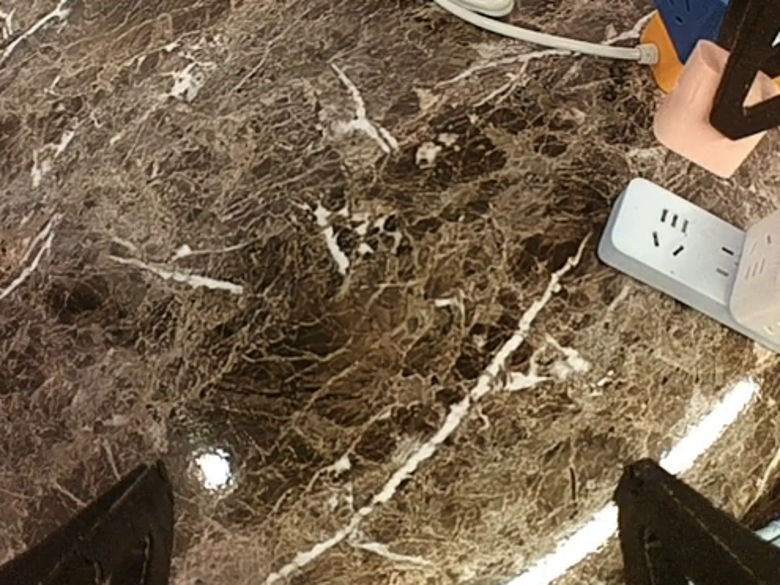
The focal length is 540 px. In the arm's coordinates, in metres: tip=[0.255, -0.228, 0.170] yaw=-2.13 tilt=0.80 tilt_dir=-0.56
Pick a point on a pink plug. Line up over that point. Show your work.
Pink plug: at (683, 130)
Spot straight below the gripper: (399, 454)
Error right in the image ~ 0.117 m
Error up in the image ~ 0.120 m
Image right, in the arm's axes = (cos(yaw), sin(yaw)) = (cos(-2.13), sin(-2.13)) = (-0.531, -0.848)
Image up, in the arm's axes = (-sin(yaw), cos(yaw)) = (0.848, -0.531)
Move = error right * image right + error up * image up = 0.117 * (-0.531, -0.848) + 0.120 * (0.848, -0.531) = (0.040, -0.163) m
New position = tip + move = (0.255, -0.228) + (0.040, -0.163) = (0.295, -0.391) m
Distance to move = sqrt(0.040**2 + (-0.163)**2) = 0.168 m
Already lined up (within 0.02 m)? 0.168 >= 0.02, so no
